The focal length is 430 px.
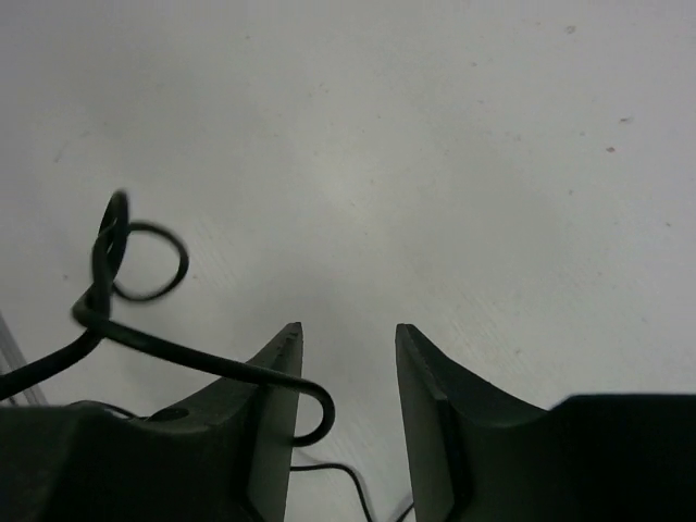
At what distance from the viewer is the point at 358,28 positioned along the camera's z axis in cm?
37.6

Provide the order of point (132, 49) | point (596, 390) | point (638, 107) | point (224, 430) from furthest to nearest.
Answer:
1. point (132, 49)
2. point (638, 107)
3. point (596, 390)
4. point (224, 430)

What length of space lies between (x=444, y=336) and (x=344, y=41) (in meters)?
0.268

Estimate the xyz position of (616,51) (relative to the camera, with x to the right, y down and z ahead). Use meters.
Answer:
(0.215, -0.174, 0.346)

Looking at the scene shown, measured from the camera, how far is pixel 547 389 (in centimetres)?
30.9

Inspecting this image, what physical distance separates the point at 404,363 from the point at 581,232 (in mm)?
259

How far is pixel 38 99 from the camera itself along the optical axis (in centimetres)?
40.4

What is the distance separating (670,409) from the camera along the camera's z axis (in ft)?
0.111

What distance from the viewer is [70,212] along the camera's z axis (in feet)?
1.245

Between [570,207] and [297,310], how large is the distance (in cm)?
22.8

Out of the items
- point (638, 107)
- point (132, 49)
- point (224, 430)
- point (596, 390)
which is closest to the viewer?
point (224, 430)

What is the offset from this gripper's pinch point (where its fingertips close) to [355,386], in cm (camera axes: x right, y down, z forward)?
(0.3, 7.0, 17.7)

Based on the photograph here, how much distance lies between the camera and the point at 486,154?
34.4 cm

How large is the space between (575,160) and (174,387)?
1.205 ft

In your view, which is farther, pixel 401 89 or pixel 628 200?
pixel 401 89

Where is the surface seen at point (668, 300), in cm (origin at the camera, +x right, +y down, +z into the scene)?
(23.1, 2.7, 31.0)

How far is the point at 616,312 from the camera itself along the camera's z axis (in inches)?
12.31

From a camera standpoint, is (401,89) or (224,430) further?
(401,89)

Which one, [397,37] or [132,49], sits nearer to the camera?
[397,37]

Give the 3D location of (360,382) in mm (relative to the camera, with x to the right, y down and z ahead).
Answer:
(5, 90, 326)

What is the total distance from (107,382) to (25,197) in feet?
0.623

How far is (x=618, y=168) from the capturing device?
330mm

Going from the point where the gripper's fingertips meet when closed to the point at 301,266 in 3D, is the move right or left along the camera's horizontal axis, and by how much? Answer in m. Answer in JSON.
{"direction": "left", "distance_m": 0.040}

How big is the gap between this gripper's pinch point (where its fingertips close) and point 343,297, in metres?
0.189

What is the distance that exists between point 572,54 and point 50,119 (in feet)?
1.543

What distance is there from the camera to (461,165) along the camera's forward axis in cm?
34.5

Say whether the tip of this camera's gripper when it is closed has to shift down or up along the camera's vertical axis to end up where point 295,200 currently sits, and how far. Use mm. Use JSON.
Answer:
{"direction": "up", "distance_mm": 76}
